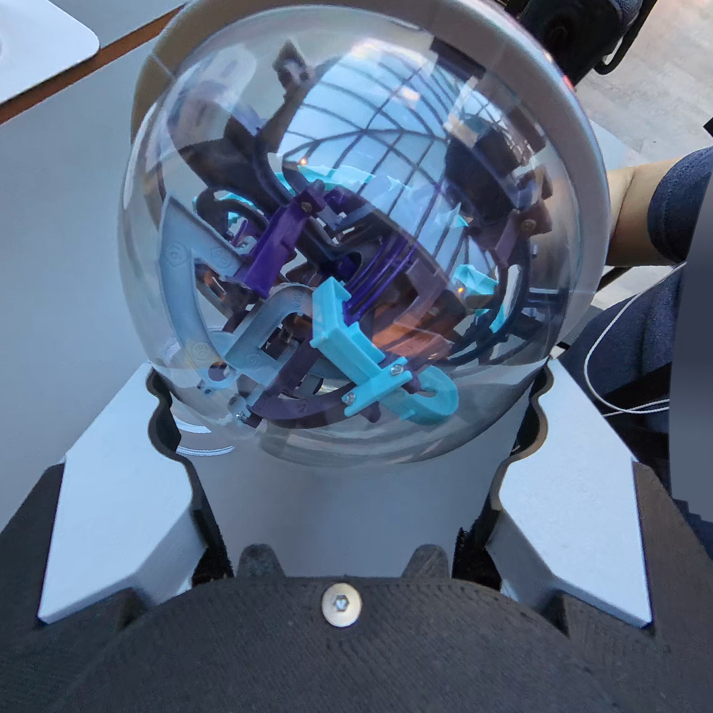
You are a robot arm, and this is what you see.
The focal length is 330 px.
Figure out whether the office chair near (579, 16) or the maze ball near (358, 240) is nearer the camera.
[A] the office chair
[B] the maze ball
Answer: B
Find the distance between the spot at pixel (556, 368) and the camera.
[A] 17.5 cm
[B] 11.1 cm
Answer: B
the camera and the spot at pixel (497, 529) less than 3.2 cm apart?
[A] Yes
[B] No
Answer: B
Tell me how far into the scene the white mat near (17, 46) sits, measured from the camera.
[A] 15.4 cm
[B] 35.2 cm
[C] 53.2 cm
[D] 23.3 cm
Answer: B
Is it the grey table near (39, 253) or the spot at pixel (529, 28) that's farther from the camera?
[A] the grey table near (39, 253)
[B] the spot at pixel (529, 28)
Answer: A
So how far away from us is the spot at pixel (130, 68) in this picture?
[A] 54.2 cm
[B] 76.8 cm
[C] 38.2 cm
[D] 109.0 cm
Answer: C
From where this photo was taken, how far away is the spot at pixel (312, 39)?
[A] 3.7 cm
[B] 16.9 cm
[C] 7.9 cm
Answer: C
